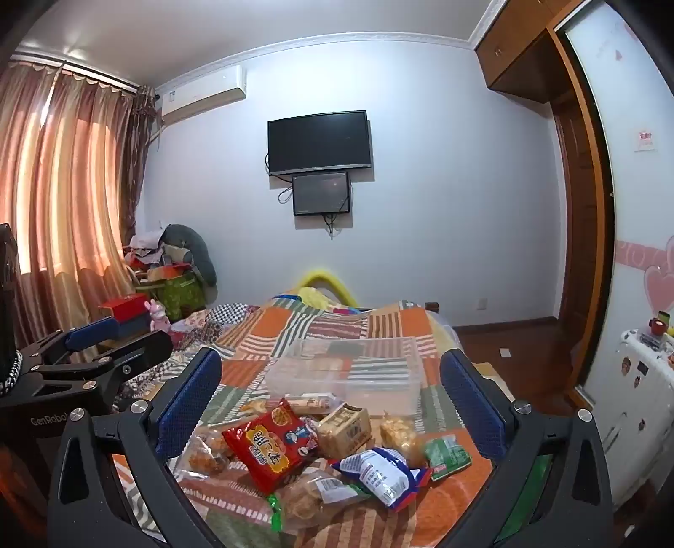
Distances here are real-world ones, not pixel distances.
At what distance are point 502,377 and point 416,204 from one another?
4.163ft

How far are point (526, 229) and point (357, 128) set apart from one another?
4.926 ft

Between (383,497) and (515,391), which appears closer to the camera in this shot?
(383,497)

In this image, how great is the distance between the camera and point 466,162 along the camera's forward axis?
156.4 cm

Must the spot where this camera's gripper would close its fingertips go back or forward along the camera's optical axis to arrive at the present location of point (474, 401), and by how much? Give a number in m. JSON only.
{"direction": "back", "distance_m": 0.051}

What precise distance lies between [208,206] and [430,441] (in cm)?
207.5

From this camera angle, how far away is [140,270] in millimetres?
1599

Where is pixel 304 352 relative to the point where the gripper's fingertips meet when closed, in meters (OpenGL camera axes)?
(-0.057, -0.122, -0.428)

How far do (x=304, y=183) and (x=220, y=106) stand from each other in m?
1.077

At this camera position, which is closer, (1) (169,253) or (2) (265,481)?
(2) (265,481)

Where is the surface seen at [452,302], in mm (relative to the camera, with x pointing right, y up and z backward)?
(922, -168, -1813)

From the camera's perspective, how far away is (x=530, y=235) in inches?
63.22

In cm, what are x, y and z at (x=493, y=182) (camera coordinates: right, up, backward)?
(122.3, 72.7, -156.7)

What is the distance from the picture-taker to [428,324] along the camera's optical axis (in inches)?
31.82

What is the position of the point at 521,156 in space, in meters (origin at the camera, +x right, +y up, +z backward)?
(1.519, 0.979, -1.473)

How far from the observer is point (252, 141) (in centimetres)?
170.4

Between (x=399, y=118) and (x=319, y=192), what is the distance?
0.809 m

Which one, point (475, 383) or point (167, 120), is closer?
point (475, 383)

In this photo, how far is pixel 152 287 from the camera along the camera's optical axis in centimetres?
152.7

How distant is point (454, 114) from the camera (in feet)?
4.880

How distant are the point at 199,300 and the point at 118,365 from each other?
1.983m

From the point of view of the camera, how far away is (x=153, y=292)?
5.078 ft

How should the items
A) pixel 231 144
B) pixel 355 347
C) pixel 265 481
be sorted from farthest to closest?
pixel 231 144
pixel 355 347
pixel 265 481

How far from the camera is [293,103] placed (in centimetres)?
160.5

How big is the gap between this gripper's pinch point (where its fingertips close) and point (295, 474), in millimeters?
241

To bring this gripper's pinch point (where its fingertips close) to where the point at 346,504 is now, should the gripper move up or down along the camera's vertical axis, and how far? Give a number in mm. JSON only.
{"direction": "down", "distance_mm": 186}

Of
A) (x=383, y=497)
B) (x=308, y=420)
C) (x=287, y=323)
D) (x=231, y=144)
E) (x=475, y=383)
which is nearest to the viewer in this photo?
(x=475, y=383)
